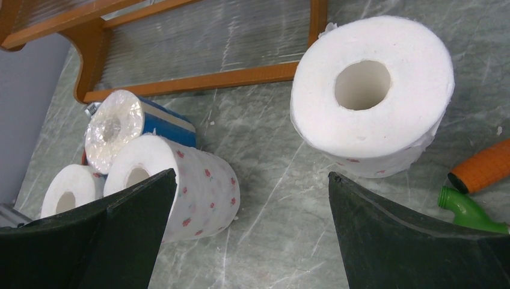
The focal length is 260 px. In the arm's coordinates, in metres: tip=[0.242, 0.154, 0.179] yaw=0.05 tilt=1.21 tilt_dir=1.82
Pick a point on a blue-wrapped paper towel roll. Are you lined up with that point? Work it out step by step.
Blue-wrapped paper towel roll: pixel (128, 117)
Where the gripper would land, going straight down: (325, 198)
Offset right in the picture ~ -0.207 m
Offset up in the picture ~ 0.096 m
Picture right, in the arm's axes = (cos(yaw), sin(yaw)) = (cos(0.05), sin(0.05)) = (0.999, 0.050)
Picture up, in the arm's axes = (-sin(yaw), cos(yaw)) = (-0.050, 0.999)
Move = offset right * picture right + offset up * picture up = -0.207 * (0.999, 0.050) + 0.096 * (-0.050, 0.999) = (-0.212, 0.086) m
Goal = tip + move = (0.242, 0.154) + (-0.212, 0.086) = (0.030, 0.240) m
Distance to move = sqrt((-0.212)**2 + 0.086**2) = 0.229 m
Lined up (within 0.02 m)? 0.229 >= 0.02, so no
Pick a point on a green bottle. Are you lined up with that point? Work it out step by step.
Green bottle: pixel (471, 218)
Where the gripper would land, going straight down: (325, 198)
Offset right in the picture ~ 0.126 m
Offset up in the picture ~ -0.023 m
Picture right, in the arm's axes = (cos(yaw), sin(yaw)) = (cos(0.05), sin(0.05)) = (0.999, 0.050)
Picture up, in the arm's axes = (-sin(yaw), cos(yaw)) = (-0.050, 0.999)
Move = offset right * picture right + offset up * picture up = 0.126 * (0.999, 0.050) + (-0.023) * (-0.050, 0.999) = (0.127, -0.017) m
Goal = tip + move = (0.242, 0.154) + (0.127, -0.017) = (0.369, 0.137) m
Distance to move = sqrt(0.127**2 + (-0.017)**2) = 0.128 m
Lined up (within 0.02 m)? 0.128 >= 0.02, so no
